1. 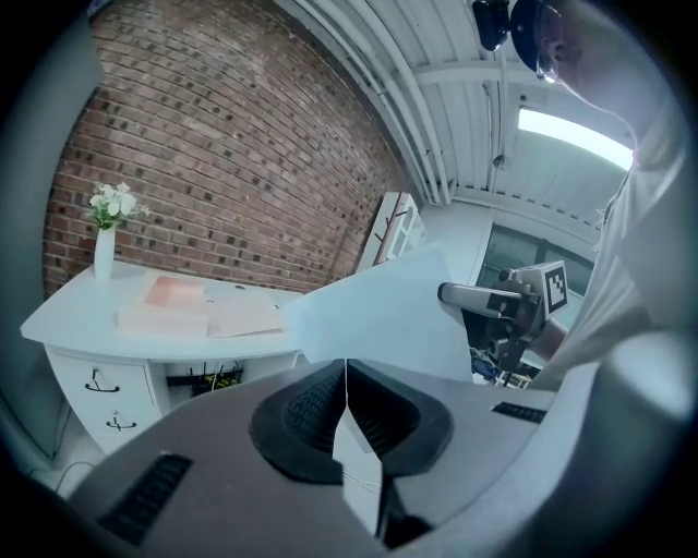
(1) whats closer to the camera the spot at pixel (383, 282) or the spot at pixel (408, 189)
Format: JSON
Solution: {"result": "spot at pixel (383, 282)"}
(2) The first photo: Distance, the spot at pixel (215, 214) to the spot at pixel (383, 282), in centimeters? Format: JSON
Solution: {"result_cm": 93}
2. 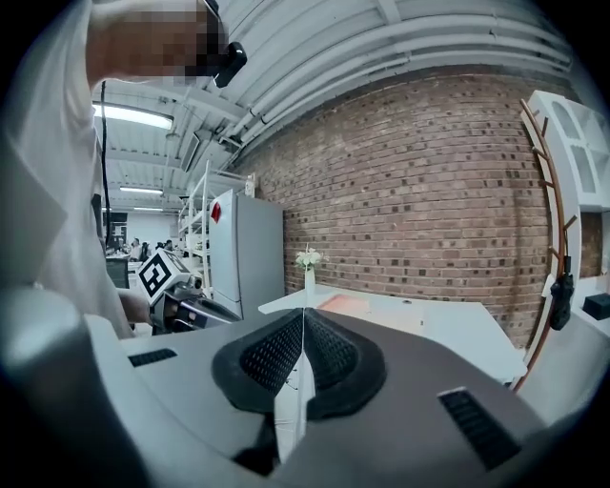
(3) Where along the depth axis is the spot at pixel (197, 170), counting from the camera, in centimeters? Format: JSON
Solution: {"result_cm": 239}
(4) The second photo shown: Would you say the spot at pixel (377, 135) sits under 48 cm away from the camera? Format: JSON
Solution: {"result": false}
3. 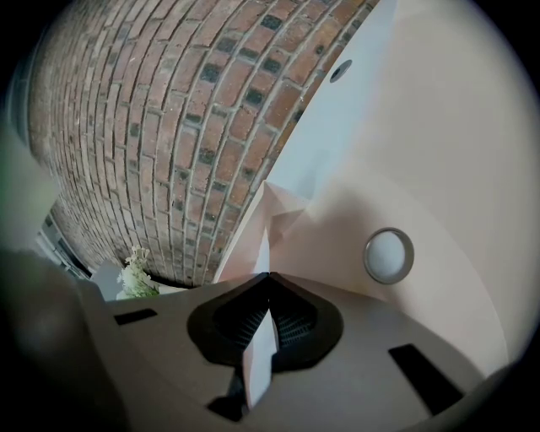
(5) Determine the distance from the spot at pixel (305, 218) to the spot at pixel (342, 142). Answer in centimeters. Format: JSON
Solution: {"result_cm": 9}
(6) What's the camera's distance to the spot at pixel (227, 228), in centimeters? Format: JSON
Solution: {"result_cm": 45}
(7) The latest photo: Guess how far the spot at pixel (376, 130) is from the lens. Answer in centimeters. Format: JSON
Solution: {"result_cm": 8}
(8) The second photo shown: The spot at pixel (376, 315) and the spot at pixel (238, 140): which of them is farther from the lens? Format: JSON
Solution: {"result": "spot at pixel (238, 140)"}
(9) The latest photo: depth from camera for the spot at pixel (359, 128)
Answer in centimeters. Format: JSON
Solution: {"result_cm": 10}
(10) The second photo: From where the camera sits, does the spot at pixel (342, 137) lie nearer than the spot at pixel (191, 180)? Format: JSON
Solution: {"result": true}
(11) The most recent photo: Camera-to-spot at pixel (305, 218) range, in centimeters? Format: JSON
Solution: {"result_cm": 13}
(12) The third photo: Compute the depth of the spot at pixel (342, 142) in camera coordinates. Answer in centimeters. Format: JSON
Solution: {"result_cm": 12}
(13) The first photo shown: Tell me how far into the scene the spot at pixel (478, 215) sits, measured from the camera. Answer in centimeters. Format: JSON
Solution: {"result_cm": 214}
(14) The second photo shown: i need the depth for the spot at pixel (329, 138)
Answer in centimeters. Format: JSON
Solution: {"result_cm": 117}
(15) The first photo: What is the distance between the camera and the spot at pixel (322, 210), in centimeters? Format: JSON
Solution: {"result_cm": 118}
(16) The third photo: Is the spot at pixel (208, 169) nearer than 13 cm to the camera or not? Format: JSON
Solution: {"result": false}
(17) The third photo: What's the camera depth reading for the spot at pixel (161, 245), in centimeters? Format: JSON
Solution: {"result_cm": 47}
